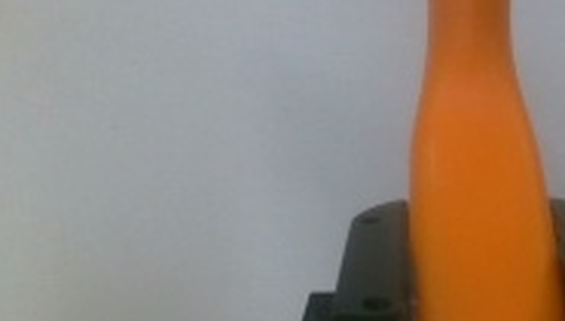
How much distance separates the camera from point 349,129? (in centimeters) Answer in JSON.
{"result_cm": 20}
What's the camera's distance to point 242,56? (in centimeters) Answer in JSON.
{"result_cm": 23}
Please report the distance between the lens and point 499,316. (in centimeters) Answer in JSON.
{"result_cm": 8}
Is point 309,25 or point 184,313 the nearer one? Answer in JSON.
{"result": "point 184,313"}
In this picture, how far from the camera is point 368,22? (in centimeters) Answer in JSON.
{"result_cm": 23}
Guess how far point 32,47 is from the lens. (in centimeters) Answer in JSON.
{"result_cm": 25}
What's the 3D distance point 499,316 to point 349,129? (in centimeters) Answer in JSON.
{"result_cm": 13}
